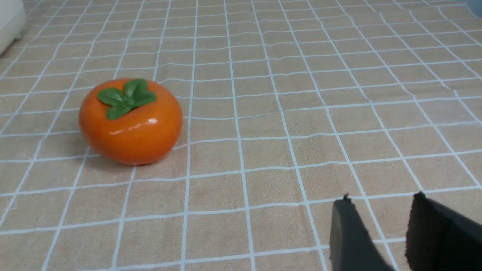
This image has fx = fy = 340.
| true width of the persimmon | 3.4 in |
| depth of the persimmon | 11.0 in |
